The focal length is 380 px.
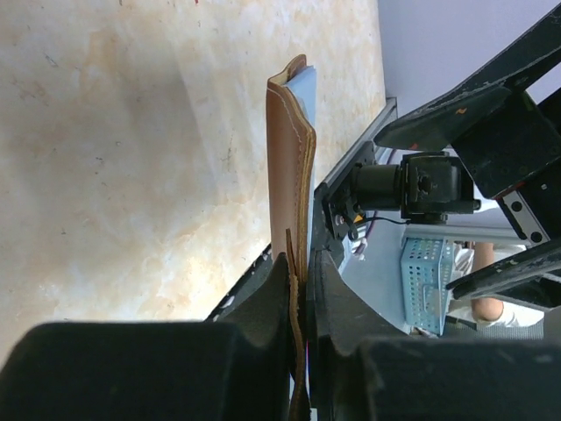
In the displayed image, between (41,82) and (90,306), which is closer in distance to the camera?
(41,82)

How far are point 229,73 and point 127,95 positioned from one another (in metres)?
0.095

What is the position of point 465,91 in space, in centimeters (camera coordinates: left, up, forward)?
(-8.9, 5.7, 17.6)

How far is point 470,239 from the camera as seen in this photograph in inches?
31.59

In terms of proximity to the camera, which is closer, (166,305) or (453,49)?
(166,305)

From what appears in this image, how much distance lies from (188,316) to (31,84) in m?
0.159

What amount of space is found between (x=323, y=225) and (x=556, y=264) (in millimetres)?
304

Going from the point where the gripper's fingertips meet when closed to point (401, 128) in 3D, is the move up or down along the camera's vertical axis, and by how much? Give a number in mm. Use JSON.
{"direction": "up", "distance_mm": 58}

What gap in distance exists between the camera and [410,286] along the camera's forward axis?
0.829 metres

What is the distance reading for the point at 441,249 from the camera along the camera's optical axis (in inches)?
31.64

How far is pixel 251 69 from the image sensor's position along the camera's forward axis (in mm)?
306

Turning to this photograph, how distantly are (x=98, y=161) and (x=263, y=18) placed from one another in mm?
200

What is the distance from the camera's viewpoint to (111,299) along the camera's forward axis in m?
0.204

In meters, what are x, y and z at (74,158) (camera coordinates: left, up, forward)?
(0.096, 0.024, 0.183)

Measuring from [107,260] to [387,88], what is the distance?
670 mm

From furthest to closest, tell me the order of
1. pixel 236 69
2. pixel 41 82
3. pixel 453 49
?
pixel 453 49 → pixel 236 69 → pixel 41 82

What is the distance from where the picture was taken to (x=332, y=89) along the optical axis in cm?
45.9

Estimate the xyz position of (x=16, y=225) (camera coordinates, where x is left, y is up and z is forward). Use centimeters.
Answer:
(10.9, -0.6, 16.3)

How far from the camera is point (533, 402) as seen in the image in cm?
2.9

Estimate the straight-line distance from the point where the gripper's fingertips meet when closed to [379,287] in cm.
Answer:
57.1

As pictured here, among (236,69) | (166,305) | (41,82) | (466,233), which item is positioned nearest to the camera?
(41,82)

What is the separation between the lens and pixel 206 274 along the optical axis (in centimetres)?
26.9

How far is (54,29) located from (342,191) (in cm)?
35.4

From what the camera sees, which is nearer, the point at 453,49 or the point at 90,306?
the point at 90,306

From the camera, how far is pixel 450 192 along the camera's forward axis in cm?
41.9

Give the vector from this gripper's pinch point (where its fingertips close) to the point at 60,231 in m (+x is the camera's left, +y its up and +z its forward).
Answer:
(0.110, 0.010, 0.030)

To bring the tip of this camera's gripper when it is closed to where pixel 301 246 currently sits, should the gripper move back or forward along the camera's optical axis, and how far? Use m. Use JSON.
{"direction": "back", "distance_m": 0.042}
